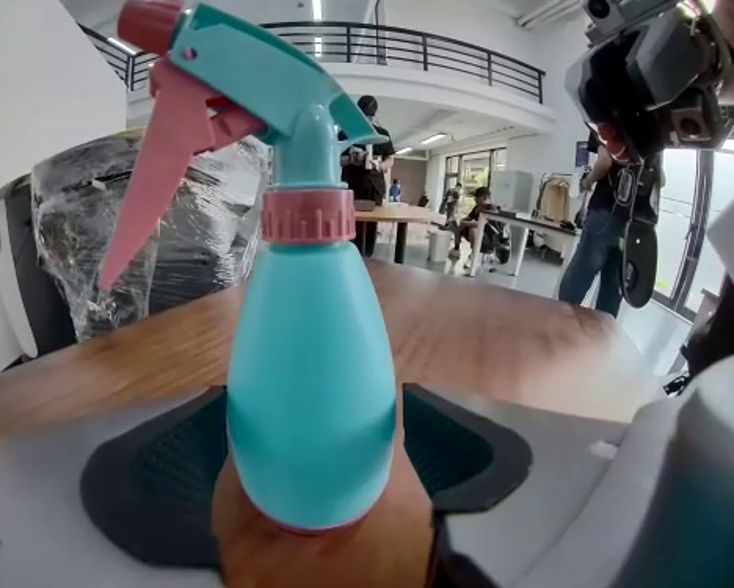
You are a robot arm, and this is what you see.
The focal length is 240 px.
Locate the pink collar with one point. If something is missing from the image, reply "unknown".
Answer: <308, 215>
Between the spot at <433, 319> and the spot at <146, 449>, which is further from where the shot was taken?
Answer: Of the spot at <146, 449> and the spot at <433, 319>, the more distant from the viewpoint is the spot at <433, 319>.
